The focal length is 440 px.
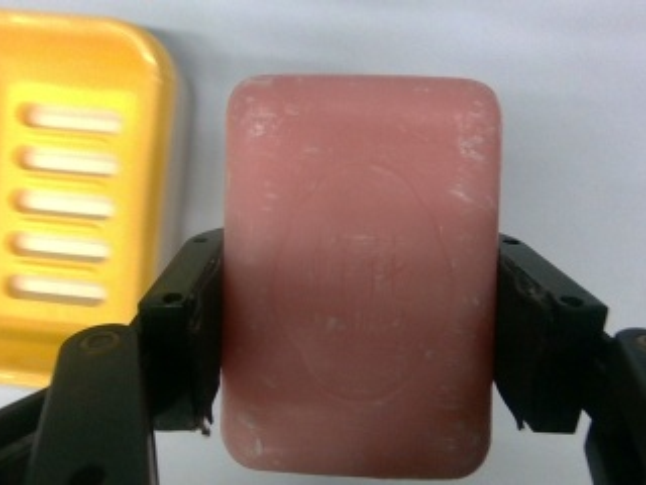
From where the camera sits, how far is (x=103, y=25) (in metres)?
0.146

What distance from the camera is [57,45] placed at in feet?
0.506

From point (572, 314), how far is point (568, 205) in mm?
137

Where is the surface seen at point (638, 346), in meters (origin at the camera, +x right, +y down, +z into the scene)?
(0.046, 0.015, 0.066)

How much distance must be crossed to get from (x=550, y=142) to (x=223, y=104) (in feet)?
0.452

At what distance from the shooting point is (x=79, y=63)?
163 millimetres

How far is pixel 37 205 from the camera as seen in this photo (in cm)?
17.3

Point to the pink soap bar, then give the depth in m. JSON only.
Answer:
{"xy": [362, 273], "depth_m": 0.073}

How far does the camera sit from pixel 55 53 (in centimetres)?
15.9

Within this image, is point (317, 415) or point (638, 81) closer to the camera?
point (317, 415)

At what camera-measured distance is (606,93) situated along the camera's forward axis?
0.186m

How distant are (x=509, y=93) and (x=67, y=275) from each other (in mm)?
197

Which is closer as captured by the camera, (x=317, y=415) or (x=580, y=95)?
(x=317, y=415)

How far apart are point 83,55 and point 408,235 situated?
0.150 meters

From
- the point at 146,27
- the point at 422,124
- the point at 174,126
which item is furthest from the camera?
the point at 146,27

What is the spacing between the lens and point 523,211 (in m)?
0.186

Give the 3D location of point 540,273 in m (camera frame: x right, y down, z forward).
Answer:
(0.039, 0.006, 0.080)

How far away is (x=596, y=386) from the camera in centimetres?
6.9
